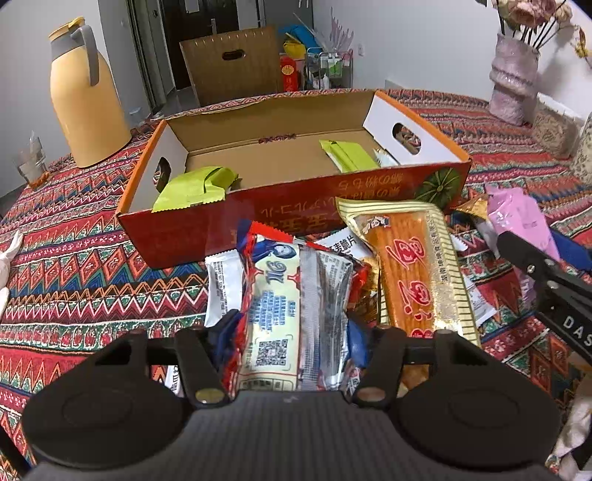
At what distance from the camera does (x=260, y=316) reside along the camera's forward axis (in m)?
0.135

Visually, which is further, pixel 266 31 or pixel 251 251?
pixel 266 31

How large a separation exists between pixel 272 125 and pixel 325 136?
8.3 centimetres

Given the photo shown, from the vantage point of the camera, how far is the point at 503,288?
0.200m

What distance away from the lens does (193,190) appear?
196 millimetres

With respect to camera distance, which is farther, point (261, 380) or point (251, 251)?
point (251, 251)

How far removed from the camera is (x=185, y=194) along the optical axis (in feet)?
0.640

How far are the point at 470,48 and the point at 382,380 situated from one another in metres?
1.151

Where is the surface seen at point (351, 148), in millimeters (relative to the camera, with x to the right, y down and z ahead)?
(75, -124, 327)

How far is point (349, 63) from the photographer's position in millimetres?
1667

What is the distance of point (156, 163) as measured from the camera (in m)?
0.281

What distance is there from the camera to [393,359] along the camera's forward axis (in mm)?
77

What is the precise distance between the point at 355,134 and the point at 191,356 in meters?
0.411

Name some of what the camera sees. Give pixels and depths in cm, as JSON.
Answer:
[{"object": "patterned tablecloth", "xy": [84, 266], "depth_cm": 24.9}, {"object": "open cardboard box", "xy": [229, 222], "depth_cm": 21.5}, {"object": "yellow jug", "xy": [86, 100], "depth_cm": 35.0}]

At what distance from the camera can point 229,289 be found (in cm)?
20.9

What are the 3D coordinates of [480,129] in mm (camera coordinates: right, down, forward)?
(399, -249, 446)

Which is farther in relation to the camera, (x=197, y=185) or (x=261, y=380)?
(x=197, y=185)

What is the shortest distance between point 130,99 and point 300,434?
3172mm
